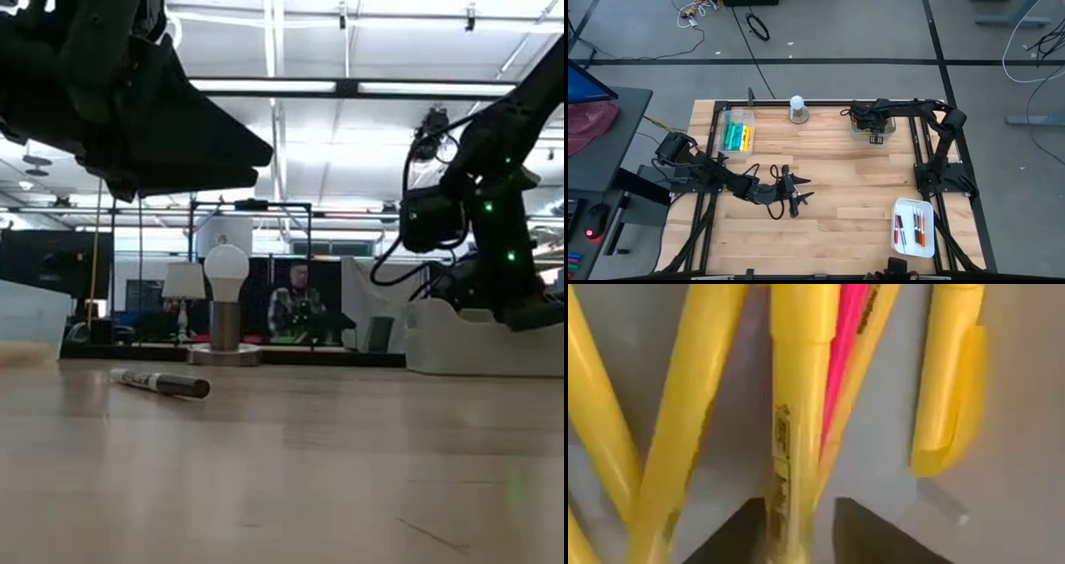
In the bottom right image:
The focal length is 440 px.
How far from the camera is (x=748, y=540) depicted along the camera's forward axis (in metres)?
0.08

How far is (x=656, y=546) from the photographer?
0.310ft

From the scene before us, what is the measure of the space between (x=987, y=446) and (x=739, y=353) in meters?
0.07

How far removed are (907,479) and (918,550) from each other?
0.08 meters

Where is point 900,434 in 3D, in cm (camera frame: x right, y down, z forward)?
(2.6, 0.4, 14.4)

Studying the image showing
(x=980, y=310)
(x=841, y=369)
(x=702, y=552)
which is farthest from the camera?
(x=980, y=310)

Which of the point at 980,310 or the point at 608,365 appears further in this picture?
the point at 980,310

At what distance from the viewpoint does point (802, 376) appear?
0.08m

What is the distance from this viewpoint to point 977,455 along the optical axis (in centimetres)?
13.4

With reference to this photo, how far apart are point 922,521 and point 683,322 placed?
114 millimetres

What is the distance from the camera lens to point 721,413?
108 millimetres

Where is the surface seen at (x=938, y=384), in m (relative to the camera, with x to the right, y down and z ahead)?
(0.033, -0.011, 0.127)

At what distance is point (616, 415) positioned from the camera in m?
0.09

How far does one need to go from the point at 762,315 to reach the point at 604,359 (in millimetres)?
36

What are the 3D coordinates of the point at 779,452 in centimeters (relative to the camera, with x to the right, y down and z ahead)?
(-0.8, 0.6, 9.2)

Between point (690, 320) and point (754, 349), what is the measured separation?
0.03m

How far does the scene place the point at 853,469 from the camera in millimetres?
143

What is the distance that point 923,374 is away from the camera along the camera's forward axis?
0.13m

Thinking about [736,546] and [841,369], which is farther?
[841,369]

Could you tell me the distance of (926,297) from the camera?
12.0 centimetres

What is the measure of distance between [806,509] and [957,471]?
0.206ft

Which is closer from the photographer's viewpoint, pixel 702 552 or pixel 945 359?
pixel 702 552

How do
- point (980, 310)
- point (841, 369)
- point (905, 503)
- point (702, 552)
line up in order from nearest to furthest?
point (702, 552) → point (841, 369) → point (980, 310) → point (905, 503)
